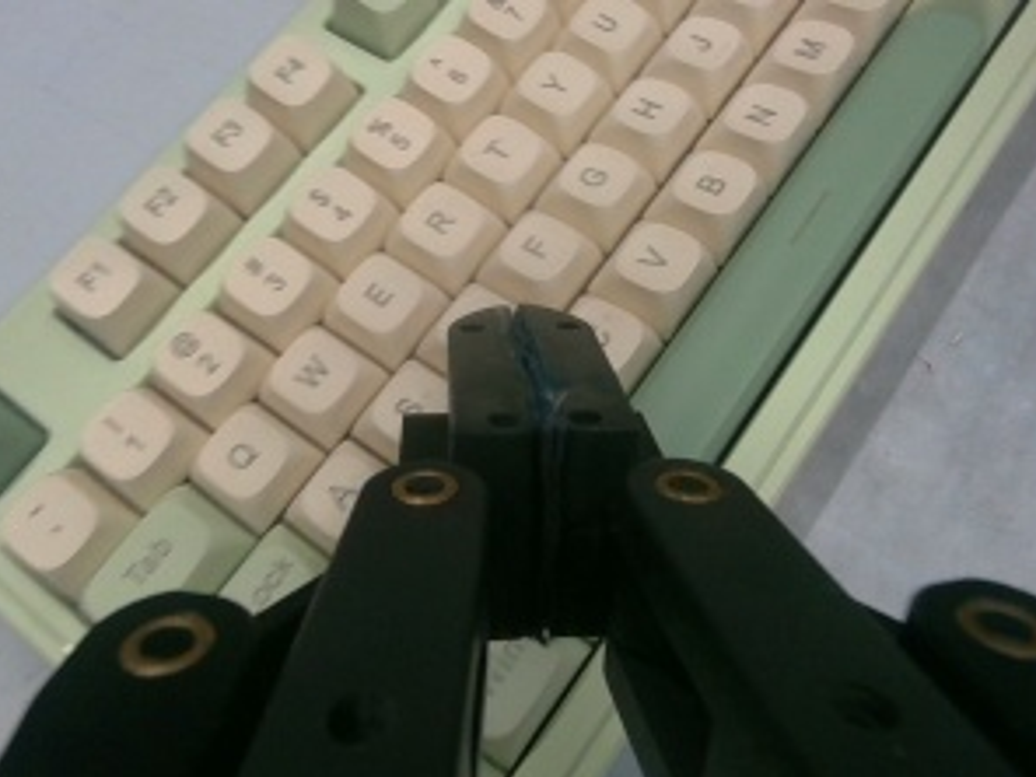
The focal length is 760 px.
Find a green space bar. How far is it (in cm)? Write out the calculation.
Pixel: (813, 194)
Edge pixels: (777, 193), (858, 248)
Apparent size = sqrt((858 - 777)**2 + (248 - 193)**2) = 98 px
True size ~ 1.7 cm
Distance = focal length * true size / apparent size = 760 * 1.7 / 98 = 13.2 cm
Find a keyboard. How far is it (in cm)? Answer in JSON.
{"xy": [432, 225], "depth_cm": 14.3}
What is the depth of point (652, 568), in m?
0.072
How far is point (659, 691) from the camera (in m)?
0.076
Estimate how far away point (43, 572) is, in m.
0.126
